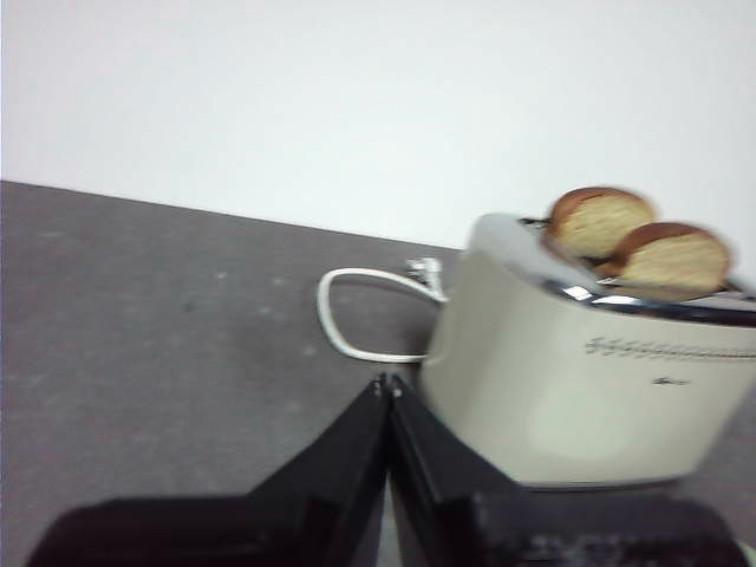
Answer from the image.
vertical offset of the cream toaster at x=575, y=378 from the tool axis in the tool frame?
Move the gripper 11.4cm down.
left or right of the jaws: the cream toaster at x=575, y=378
I'd say right.
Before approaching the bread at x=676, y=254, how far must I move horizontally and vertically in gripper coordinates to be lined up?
Move the gripper 20.0cm right and 4.0cm down.
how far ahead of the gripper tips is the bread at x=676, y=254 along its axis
24.2cm or so.
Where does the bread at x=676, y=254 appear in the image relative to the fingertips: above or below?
The bread at x=676, y=254 appears above the fingertips in the image.
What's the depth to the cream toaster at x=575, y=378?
About 36.1cm.
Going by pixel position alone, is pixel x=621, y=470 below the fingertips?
Yes.
